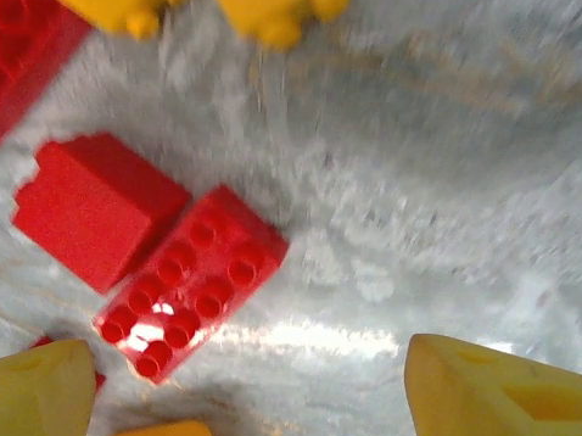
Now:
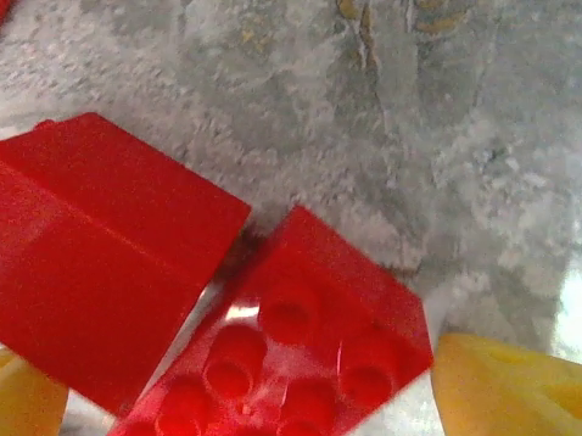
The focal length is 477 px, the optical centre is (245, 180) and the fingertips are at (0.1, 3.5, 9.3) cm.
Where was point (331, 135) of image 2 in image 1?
[242, 144]
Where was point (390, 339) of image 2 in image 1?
[257, 250]
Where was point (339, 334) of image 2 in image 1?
[231, 248]
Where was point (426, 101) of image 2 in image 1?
[291, 128]
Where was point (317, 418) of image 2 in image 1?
[216, 295]
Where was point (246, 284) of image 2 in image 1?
[185, 219]
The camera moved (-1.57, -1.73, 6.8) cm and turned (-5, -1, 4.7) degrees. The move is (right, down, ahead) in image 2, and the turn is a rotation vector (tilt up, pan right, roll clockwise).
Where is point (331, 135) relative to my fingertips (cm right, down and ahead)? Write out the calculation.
Same point in image 1: (242, 144)
Lens distortion: small
With the camera's turn undone = (242, 144) rotated by (5, 1, -4.7) degrees = (246, 102)
Parallax in x = 246 − 331 = -85 px
Pixels from centre = 246 − 245 = 1 px
Depth = (focal length × move right − pixels from centre × move ahead) ÷ parallax = (477 × (-1.57) − 1 × 6.8) ÷ (-85) = (-748.89 − 6.8) ÷ (-85) = -755.69 ÷ (-85) = 8.9 cm
Right of the camera = (x − centre x) × depth ÷ focal length = (331 − 245) × 8.9 ÷ 477 = 1.6 cm
Down from the camera = (y − centre y) × depth ÷ focal length = (135 − 180) × 8.9 ÷ 477 = -0.8 cm
From the fingertips = (right, down, depth) − fingertips = (1.6, -0.8, 8.9) − (0.1, 3.5, 9.3) = (1.5, -4.3, -0.4) cm
Between the fingers? no
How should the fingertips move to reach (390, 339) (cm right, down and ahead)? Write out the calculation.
Same point in image 1: (257, 250)
Lens distortion: small
With the camera's turn undone = (257, 250) rotated by (5, 1, -4.7) degrees = (269, 206)
Parallax in y = 206 − 339 = -133 px
Pixels from centre = 206 − 180 = 26 px
Depth = (focal length × move down − pixels from centre × move ahead) ÷ parallax = (477 × (-1.73) − 26 × 6.8) ÷ (-133) = (-825.21 − 176.8) ÷ (-133) = -1002.01 ÷ (-133) = 7.5 cm
Right of the camera = (x − centre x) × depth ÷ focal length = (390 − 245) × 7.5 ÷ 477 = 2.3 cm
Down from the camera = (y − centre y) × depth ÷ focal length = (339 − 180) × 7.5 ÷ 477 = 2.5 cm
From the fingertips = (right, down, depth) − fingertips = (2.3, 2.5, 7.5) − (0.1, 3.5, 9.3) = (2.2, -1.0, -1.8) cm
Between the fingers? maybe
